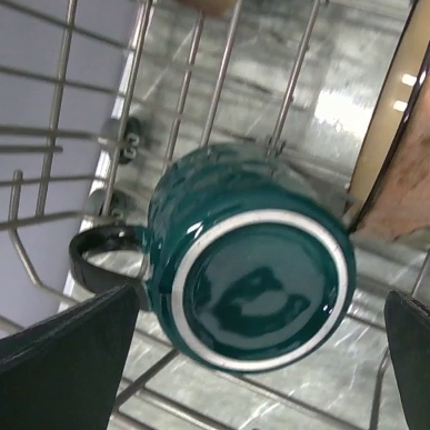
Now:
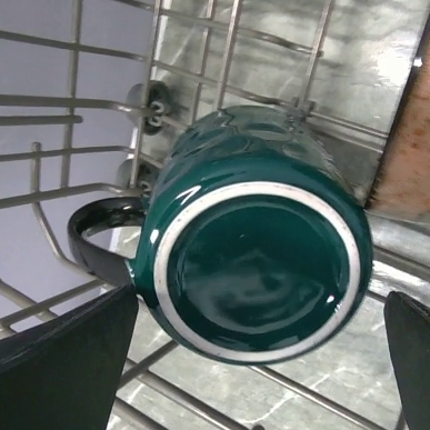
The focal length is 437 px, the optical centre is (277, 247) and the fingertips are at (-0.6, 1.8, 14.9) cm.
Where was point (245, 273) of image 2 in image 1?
[249, 289]
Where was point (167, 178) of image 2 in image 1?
[180, 206]
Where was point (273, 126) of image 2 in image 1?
[264, 162]
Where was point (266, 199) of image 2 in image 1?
[273, 225]
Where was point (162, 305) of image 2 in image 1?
[176, 319]
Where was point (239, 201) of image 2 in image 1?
[251, 227]
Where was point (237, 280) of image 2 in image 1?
[242, 296]
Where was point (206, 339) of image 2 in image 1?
[212, 349]
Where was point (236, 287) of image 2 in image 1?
[241, 302]
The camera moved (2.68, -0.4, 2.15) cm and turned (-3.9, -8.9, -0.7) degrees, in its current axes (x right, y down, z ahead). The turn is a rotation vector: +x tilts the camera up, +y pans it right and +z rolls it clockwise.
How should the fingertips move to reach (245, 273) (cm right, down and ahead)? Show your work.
In image 1: (249, 289)
Lens distortion: small
With the camera's turn undone = (249, 289) rotated by (3.9, 8.9, 0.7) degrees = (317, 259)
Parallax in x = 317 - 245 = 72 px
Pixels from centre = 317 - 277 = 40 px
Depth = (focal length · move right - pixels from centre · move ahead) / parallax = (437 · 2.68 - 40 · 2.15) / 72 = (1171.16 - 86) / 72 = 1085.16 / 72 = 15.1 cm
Right of the camera = (x - centre x) · depth / focal length = (245 - 277) · 15.1 / 437 = -1.1 cm
Down from the camera = (y - centre y) · depth / focal length = (273 - 247) · 15.1 / 437 = 0.9 cm
Offset = (right, down, depth) - fingertips = (-1.1, 0.9, 15.1) - (-0.6, 1.8, 14.9) = (-0.5, -0.9, 0.2) cm
Between the fingers? maybe
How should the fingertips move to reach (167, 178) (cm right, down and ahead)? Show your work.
In image 1: (180, 206)
Lens distortion: small
With the camera's turn undone = (180, 206) rotated by (3.9, 8.9, 0.7) degrees = (250, 176)
Parallax in x = 250 - 167 = 83 px
Pixels from centre = 250 - 277 = -27 px
Depth = (focal length · move right - pixels from centre · move ahead) / parallax = (437 · 2.68 - (-27) · 2.15) / 83 = (1171.16 - (-58.05)) / 83 = 1229.21 / 83 = 14.8 cm
Right of the camera = (x - centre x) · depth / focal length = (167 - 277) · 14.8 / 437 = -3.7 cm
Down from the camera = (y - centre y) · depth / focal length = (178 - 247) · 14.8 / 437 = -2.3 cm
Offset = (right, down, depth) - fingertips = (-3.7, -2.3, 14.8) - (-0.6, 1.8, 14.9) = (-3.1, -4.1, -0.1) cm
Between the fingers? no
